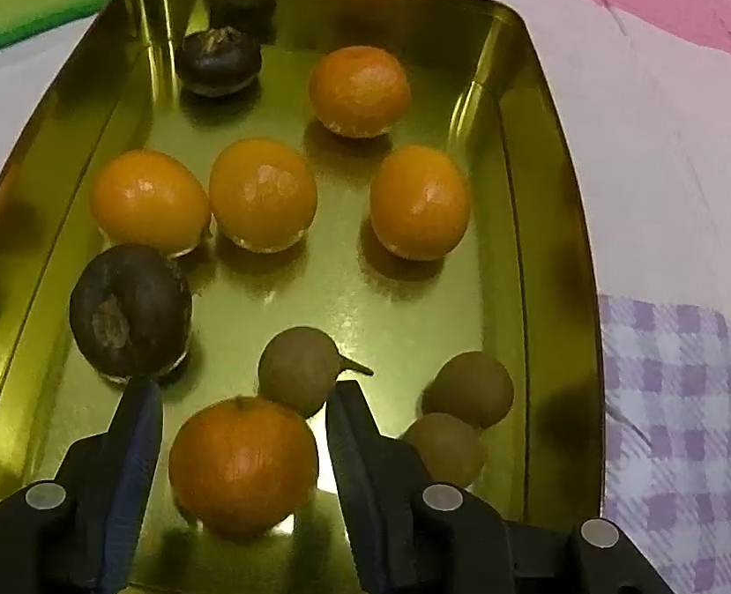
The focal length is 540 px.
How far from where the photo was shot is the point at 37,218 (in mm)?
154

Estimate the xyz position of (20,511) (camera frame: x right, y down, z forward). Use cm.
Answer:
(-4.7, 3.3, 6.3)

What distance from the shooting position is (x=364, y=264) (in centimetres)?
19.5

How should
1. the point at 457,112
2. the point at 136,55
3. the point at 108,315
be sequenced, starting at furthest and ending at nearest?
the point at 457,112 → the point at 136,55 → the point at 108,315

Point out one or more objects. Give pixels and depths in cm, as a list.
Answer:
- round orange mandarin [243,464]: 11.6 cm
- gold-lined rectangular toffee tin [548,220]: 18.4 cm
- dark purple mangosteen [130,308]: 14.1 cm

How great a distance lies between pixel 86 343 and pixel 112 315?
0.014 meters

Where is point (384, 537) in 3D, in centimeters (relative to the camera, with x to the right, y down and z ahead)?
(0.4, 3.5, 7.5)

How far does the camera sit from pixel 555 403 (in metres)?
0.161

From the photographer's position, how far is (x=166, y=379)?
0.163m

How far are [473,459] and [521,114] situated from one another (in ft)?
0.456

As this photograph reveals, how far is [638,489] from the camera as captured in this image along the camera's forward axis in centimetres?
17.4

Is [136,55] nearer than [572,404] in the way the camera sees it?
No

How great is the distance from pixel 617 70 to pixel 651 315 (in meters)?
0.172

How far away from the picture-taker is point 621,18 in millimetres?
330

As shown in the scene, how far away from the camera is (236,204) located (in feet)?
0.545

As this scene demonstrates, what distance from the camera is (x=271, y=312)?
18.0 centimetres

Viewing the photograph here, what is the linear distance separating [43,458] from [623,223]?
250 mm

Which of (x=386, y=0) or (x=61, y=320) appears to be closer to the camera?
(x=61, y=320)
